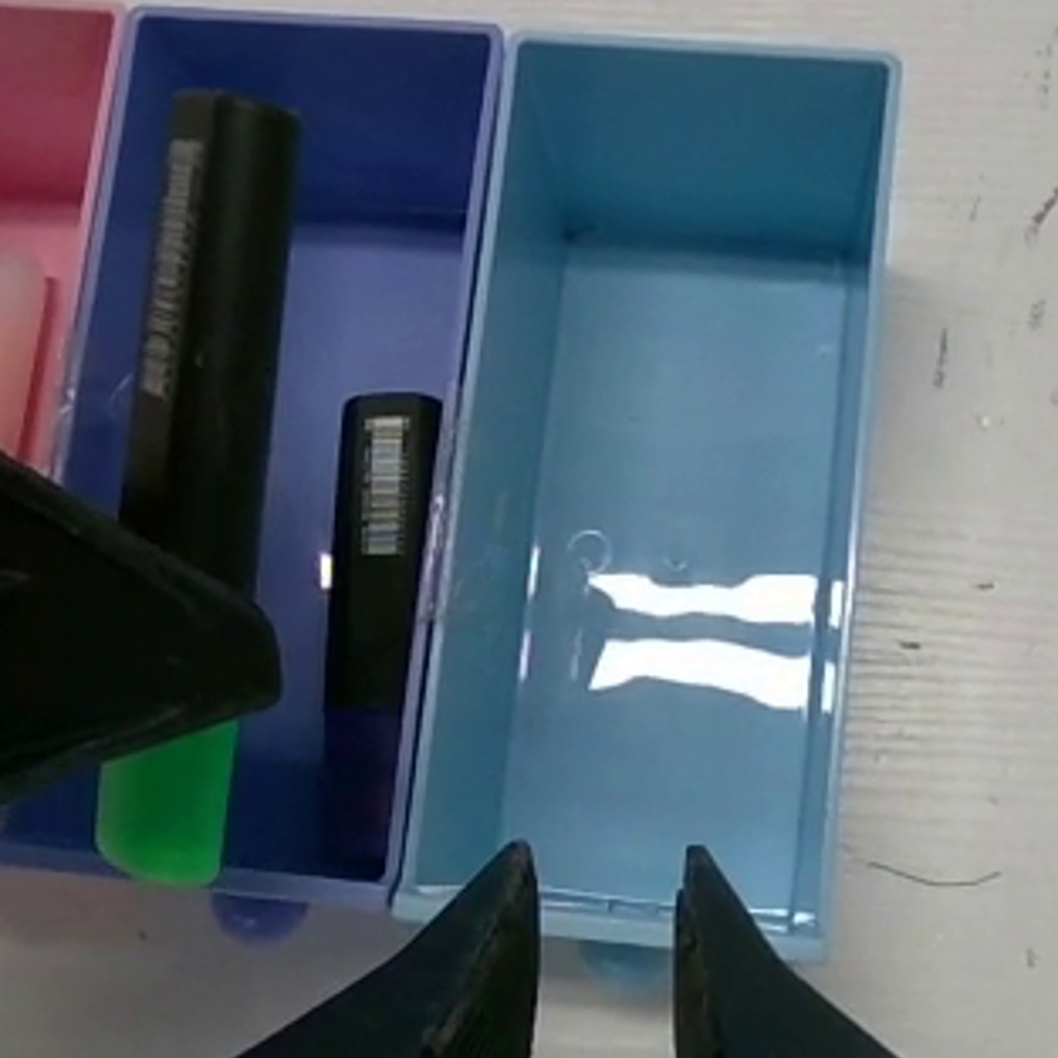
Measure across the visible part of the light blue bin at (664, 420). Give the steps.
Physical size ≈ 16.5 cm
Edge pixels: (608, 940), (683, 44)
Size in the image = √((683 − 608)² + (940 − 44)²) = 899 px
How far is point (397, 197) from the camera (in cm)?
30.9
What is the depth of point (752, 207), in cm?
29.5
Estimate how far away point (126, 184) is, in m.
0.25
